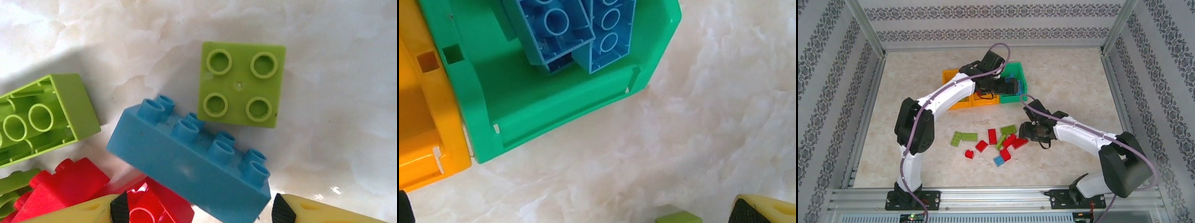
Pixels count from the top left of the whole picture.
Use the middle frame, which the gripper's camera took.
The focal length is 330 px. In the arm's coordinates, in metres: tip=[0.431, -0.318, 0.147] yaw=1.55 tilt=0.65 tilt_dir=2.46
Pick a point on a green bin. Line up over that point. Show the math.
Green bin: pixel (555, 109)
Spot straight below the gripper: (498, 160)
Offset right in the picture ~ 0.031 m
Offset up in the picture ~ 0.028 m
Picture right, in the arm's axes = (cos(yaw), sin(yaw)) = (cos(1.55), sin(1.55)) = (0.021, 1.000)
Picture up, in the arm's axes = (-sin(yaw), cos(yaw)) = (-1.000, 0.021)
Move = offset right * picture right + offset up * picture up = 0.031 * (0.021, 1.000) + 0.028 * (-1.000, 0.021) = (-0.027, 0.032) m
Target = tip + move = (0.431, -0.318) + (-0.027, 0.032) = (0.404, -0.286) m
Distance to move = sqrt((-0.027)**2 + 0.032**2) = 0.042 m
Lined up already (within 0.02 m)? 0.042 >= 0.02, so no
